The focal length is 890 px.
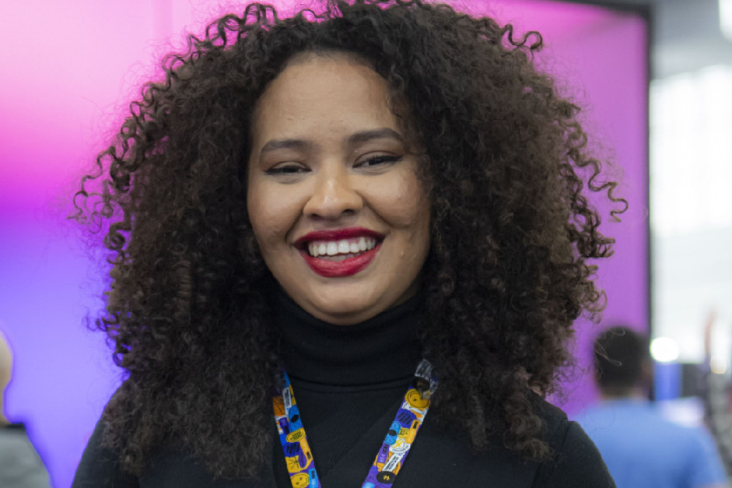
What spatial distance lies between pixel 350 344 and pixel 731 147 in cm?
1173

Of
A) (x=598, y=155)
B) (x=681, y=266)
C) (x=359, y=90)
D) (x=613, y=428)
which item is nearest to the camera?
(x=359, y=90)

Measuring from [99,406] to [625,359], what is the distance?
2142 millimetres

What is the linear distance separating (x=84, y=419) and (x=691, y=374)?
22.6 feet

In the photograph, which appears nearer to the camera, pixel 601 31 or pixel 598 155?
pixel 598 155

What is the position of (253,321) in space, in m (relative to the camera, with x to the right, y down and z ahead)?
(-0.21, 0.15, 1.69)

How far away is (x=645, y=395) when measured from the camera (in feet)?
13.3

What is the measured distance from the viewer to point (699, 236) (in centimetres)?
1300

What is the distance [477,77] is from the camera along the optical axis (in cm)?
164

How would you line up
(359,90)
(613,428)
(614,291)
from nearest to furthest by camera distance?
(359,90), (613,428), (614,291)

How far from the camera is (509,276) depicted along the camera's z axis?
1668 mm

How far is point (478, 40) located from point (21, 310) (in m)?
2.47

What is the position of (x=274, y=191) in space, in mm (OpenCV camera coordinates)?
(-157, -89, 1529)

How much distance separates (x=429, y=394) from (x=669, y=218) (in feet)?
40.8

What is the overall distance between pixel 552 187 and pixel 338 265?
475mm

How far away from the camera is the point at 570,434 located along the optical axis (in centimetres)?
156

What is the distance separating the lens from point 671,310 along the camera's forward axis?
13.6 metres

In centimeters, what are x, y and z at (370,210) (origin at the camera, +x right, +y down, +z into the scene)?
(1, -6, 151)

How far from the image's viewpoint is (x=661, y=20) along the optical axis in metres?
8.31

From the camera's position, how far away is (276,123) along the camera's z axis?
157cm

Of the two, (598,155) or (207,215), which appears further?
(598,155)

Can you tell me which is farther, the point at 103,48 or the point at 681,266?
the point at 681,266

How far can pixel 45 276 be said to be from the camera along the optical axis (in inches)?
140
